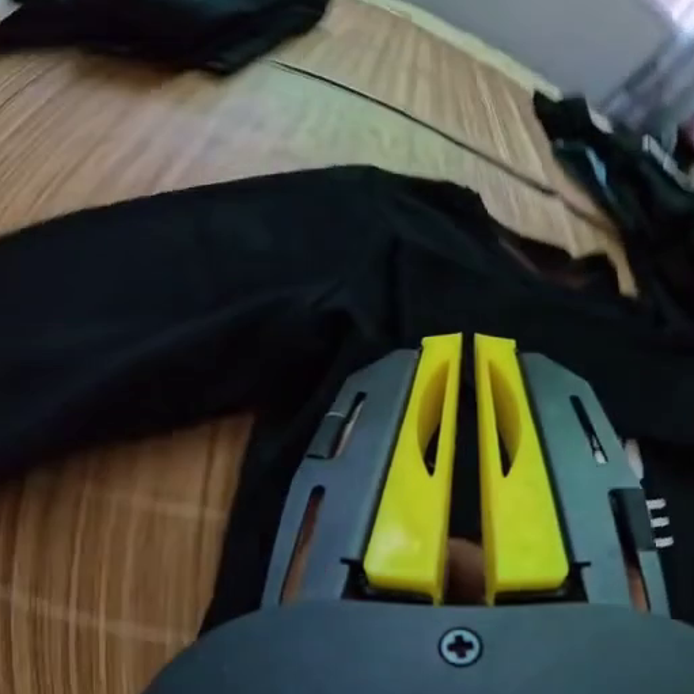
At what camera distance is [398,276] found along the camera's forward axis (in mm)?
392

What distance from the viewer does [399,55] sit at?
0.801 metres

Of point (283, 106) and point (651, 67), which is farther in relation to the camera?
point (651, 67)

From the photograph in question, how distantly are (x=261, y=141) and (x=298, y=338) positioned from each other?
0.319 metres

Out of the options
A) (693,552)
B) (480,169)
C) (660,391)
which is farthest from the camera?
(480,169)

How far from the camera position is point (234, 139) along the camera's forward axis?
0.456 metres

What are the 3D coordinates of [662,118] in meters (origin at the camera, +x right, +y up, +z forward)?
(2.223, 1.806, 1.887)

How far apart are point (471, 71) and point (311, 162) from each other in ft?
2.838

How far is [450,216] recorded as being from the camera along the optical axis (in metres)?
0.477

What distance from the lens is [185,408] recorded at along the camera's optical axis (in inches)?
11.04

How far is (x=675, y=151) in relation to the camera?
163.5 cm

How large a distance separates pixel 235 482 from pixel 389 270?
253 millimetres

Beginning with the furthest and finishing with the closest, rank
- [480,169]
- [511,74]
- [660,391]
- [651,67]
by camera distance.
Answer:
[651,67] > [511,74] > [480,169] > [660,391]

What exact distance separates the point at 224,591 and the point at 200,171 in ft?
1.351

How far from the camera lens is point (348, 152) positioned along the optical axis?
50.9 cm

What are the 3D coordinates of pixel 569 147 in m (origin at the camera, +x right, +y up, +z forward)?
(0.538, 0.529, 0.786)

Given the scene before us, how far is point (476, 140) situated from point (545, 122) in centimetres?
45.7

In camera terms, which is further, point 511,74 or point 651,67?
point 651,67

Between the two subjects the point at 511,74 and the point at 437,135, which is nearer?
the point at 437,135

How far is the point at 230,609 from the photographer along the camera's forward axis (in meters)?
0.224

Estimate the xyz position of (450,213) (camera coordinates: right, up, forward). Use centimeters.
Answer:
(13.0, 17.8, 47.7)

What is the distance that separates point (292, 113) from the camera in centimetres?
51.7

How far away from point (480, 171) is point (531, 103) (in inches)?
28.39
